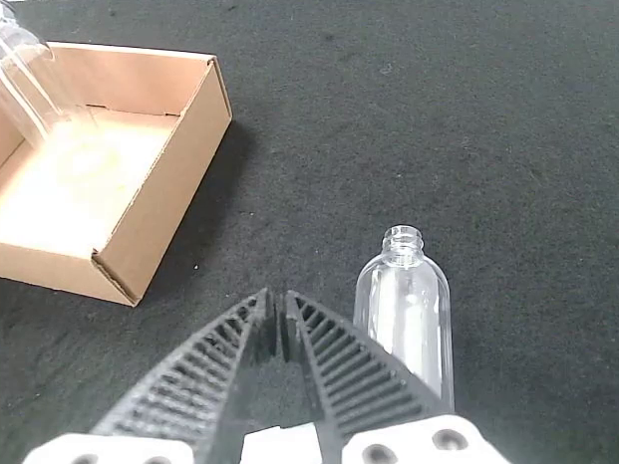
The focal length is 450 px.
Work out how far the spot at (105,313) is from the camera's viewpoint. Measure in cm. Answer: In this image, the depth of the spot at (105,313) is roughly 25 centimetres.
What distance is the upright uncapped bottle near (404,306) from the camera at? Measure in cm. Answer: From where the picture was taken, the upright uncapped bottle near (404,306) is about 19 centimetres away.
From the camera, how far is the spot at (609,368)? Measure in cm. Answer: The z-distance from the camera to the spot at (609,368) is 20 centimetres.
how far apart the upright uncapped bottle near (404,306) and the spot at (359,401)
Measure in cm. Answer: The spot at (359,401) lies at a distance from the upright uncapped bottle near (404,306) of about 10 centimetres.
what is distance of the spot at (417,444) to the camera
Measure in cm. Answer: From the lens, the spot at (417,444) is about 8 centimetres away.
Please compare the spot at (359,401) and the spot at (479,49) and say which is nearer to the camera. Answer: Of the two, the spot at (359,401) and the spot at (479,49), the one nearest the camera is the spot at (359,401).
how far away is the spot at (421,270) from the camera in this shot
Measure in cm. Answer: The depth of the spot at (421,270) is 20 centimetres.
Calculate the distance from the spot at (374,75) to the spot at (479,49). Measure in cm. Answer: The real-world distance between the spot at (374,75) and the spot at (479,49) is approximately 8 centimetres.
